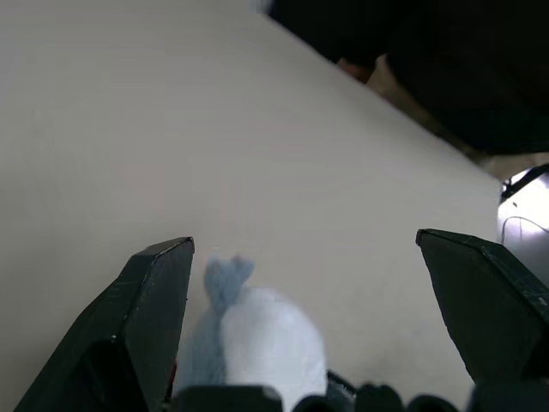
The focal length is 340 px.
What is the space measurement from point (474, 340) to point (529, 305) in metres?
0.018

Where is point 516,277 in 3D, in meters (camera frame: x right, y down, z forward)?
(0.049, 0.014, 0.069)

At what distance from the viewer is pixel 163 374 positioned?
0.244ft

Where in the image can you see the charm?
[257, 343]

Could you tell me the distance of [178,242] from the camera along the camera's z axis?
0.098m

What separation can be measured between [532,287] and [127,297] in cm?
8.0

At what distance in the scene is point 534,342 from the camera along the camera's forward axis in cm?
6.2

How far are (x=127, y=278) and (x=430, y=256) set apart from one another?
0.082 metres

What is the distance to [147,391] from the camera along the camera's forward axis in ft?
0.216

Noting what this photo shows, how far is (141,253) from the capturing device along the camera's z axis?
0.080m

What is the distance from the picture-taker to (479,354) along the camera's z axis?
7.4 cm

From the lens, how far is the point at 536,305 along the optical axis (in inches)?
2.45

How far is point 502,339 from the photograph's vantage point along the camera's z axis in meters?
0.068

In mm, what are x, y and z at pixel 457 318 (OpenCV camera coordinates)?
(45, 27, 84)

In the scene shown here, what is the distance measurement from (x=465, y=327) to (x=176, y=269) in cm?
7.3
